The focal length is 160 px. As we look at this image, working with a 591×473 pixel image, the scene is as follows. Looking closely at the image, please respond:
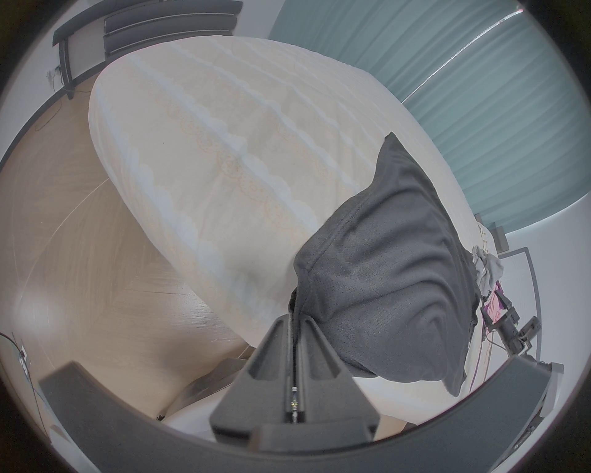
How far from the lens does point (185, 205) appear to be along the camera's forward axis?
0.094m

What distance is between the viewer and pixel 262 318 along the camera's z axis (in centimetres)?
10.0

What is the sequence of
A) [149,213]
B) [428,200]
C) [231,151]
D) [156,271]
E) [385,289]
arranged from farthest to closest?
[156,271] → [428,200] → [385,289] → [231,151] → [149,213]

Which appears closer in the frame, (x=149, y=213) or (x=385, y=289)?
(x=149, y=213)

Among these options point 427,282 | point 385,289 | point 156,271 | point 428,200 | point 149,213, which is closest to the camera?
point 149,213

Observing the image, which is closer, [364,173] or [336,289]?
[336,289]

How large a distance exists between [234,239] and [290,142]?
115mm

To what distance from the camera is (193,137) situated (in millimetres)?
106

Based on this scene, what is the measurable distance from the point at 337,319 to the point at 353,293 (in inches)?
0.99

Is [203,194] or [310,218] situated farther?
[310,218]

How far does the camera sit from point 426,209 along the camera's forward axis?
0.726 ft

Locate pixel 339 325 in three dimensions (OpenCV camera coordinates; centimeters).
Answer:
(3.7, 7.4, 11.9)

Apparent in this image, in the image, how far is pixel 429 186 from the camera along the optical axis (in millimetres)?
256

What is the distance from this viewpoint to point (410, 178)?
22.8 cm

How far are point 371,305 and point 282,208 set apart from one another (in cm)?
12.2

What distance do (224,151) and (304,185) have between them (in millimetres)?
75

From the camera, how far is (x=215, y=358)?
377 millimetres

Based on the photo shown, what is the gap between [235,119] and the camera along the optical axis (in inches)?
5.02

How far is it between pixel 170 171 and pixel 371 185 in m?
0.207

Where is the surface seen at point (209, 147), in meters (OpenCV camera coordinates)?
(-0.070, -0.072, 0.110)

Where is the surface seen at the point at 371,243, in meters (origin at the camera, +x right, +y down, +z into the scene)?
(0.076, 0.007, 0.148)

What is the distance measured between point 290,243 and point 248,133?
10.9 cm

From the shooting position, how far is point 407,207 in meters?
0.196
